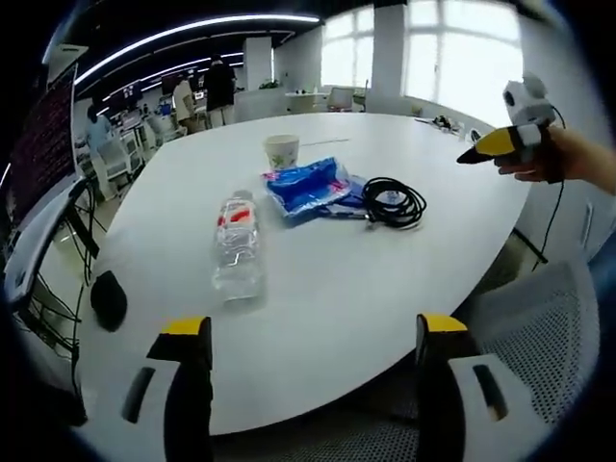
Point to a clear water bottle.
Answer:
(237, 246)

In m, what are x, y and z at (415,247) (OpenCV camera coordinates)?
(0.144, 0.026, 0.263)

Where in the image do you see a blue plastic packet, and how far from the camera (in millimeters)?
(310, 188), 322 millimeters

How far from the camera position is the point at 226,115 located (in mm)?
2233

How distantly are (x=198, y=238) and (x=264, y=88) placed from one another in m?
3.789

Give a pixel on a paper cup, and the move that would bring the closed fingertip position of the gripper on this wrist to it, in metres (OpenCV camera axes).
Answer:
(281, 152), offset (-0.060, -0.198, 0.244)

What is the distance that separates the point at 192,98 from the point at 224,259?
292.1cm

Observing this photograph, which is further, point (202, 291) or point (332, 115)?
point (332, 115)

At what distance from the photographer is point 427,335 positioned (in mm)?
70

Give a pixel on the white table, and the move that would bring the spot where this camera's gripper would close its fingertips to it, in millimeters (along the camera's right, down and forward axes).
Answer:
[384, 269], offset (89, -2, 112)

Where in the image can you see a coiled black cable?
(393, 202)

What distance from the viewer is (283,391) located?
0.432 ft

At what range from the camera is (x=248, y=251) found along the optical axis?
0.207 m

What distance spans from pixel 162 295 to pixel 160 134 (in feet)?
9.243

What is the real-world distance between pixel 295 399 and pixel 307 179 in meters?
0.293

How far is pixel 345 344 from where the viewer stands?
0.551 ft

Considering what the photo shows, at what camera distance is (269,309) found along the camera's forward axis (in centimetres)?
19.5

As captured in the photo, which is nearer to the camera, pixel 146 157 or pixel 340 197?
pixel 340 197

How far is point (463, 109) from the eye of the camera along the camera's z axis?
1588 mm

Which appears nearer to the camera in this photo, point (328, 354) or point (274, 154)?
point (328, 354)

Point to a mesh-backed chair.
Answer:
(540, 327)

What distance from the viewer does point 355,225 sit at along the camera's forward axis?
0.298 meters

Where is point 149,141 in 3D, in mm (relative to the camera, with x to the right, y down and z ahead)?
(-2796, -1502, 2351)
